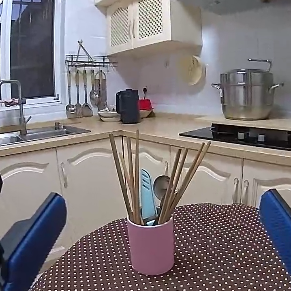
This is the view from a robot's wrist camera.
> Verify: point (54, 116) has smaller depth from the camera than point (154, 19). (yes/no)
No
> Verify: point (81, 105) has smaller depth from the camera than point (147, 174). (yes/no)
No
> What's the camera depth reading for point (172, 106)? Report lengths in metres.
~1.91 meters
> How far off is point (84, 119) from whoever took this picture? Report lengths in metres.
~1.91 meters
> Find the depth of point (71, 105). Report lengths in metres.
~1.82 meters
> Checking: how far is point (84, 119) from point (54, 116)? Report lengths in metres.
~0.25 meters
